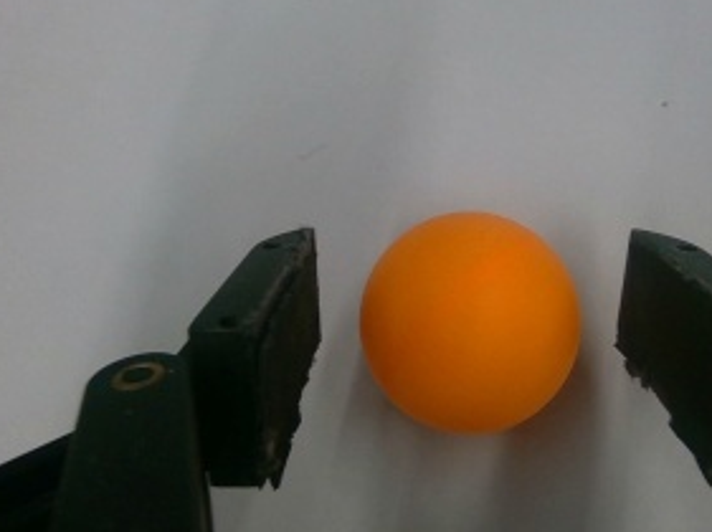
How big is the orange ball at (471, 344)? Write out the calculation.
Real size ≈ 4.0 cm
Edges: (471, 214), (471, 434)
Apparent size = 434 - 214 = 220 px
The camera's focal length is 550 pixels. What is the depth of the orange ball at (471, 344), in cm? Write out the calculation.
Distance = focal length · real size / apparent size = 550 · 4.0 / 220 = 10.0 cm
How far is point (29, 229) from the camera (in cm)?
15.8
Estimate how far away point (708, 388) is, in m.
0.07
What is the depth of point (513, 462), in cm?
12.0
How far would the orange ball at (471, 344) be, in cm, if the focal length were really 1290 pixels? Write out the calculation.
Distance = focal length · real size / apparent size = 1290 · 4.0 / 220 = 23.5 cm
